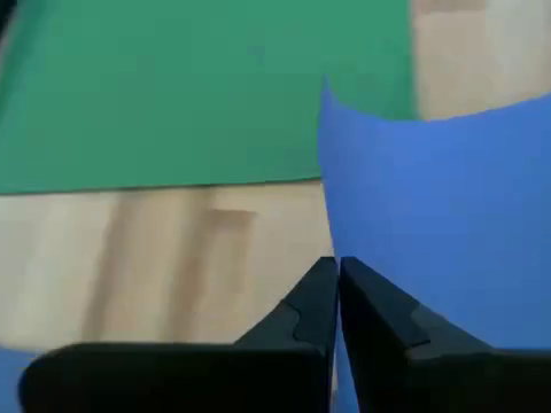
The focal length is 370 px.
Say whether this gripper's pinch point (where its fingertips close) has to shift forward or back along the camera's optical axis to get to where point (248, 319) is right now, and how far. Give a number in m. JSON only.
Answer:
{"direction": "forward", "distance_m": 0.082}

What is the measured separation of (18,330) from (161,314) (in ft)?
0.284

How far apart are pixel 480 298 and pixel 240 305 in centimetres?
11.7

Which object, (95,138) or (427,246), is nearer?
(427,246)

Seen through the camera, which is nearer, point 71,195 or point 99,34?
point 71,195

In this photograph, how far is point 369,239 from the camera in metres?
0.186

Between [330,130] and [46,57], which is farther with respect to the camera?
[46,57]

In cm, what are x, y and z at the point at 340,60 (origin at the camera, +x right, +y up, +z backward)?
(4.1, 9.2, -23.2)

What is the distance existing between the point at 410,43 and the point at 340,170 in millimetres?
97

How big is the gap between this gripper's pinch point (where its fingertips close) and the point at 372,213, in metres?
0.090

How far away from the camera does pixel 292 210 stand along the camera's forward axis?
0.672 feet

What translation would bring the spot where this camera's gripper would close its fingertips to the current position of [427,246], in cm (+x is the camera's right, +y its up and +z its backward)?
(5.7, 0.1, -7.0)

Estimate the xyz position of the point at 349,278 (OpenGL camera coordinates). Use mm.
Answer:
(18, -17, -87)

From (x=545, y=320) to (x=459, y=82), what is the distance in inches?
5.30

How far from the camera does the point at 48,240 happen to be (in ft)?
0.776

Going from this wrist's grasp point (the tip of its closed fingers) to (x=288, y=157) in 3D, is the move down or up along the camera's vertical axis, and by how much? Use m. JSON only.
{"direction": "up", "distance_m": 0.048}

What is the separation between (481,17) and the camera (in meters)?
0.219

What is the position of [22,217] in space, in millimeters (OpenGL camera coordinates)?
(-160, -7, -247)

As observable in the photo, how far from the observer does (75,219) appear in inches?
9.33

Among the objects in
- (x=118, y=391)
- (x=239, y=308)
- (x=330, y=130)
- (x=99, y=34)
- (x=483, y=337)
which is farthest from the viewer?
(x=99, y=34)

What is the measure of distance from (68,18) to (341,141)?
249 millimetres

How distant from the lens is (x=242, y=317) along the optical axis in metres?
0.191

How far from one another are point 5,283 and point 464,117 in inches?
11.20

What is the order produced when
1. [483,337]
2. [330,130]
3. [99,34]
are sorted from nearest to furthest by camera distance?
[483,337] < [330,130] < [99,34]

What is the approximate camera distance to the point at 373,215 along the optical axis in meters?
0.190

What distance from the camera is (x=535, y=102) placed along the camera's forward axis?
7.55 inches

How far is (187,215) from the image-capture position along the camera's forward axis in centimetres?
22.0
